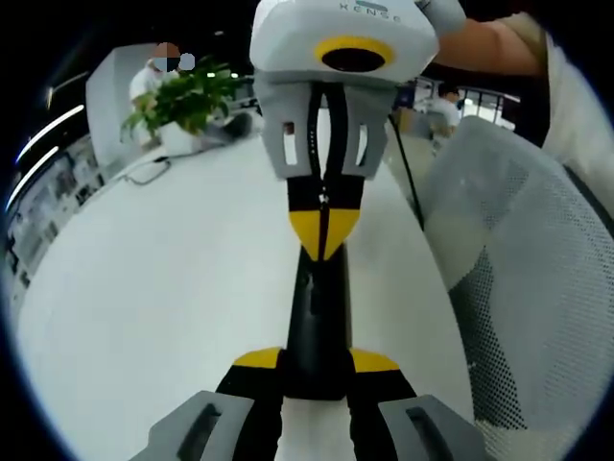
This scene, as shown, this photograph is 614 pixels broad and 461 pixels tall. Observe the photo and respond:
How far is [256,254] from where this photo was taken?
0.207m

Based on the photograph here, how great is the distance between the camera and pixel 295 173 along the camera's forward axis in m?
0.124

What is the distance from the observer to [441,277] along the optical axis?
17.9 cm

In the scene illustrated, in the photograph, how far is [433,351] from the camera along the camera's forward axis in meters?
0.127

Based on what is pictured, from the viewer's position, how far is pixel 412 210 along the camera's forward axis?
0.264 metres

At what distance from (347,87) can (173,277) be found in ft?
0.776

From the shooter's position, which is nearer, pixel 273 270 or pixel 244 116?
pixel 273 270

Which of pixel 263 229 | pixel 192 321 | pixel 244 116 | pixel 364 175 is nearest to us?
pixel 364 175

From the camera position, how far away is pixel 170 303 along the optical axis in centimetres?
16.1

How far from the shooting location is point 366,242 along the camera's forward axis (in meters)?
0.217

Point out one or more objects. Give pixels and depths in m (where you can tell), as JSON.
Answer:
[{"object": "dark cable", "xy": [144, 175]}, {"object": "white table", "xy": [173, 307], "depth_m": 0.157}, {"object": "slim black remote control", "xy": [316, 307], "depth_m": 0.149}, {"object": "potted plant", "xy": [187, 96], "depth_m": 0.350}, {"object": "white mesh chair", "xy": [537, 279]}]

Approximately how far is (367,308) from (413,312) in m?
0.040

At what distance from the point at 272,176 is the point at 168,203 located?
0.207 meters

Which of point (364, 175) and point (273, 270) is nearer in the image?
point (364, 175)

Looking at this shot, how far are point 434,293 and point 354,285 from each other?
0.078 m

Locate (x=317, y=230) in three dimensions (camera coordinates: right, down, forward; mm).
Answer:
(0, -12, 150)

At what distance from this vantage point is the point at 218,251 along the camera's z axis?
21.2 cm

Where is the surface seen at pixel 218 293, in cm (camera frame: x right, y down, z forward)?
(-9.3, 4.3, 17.3)
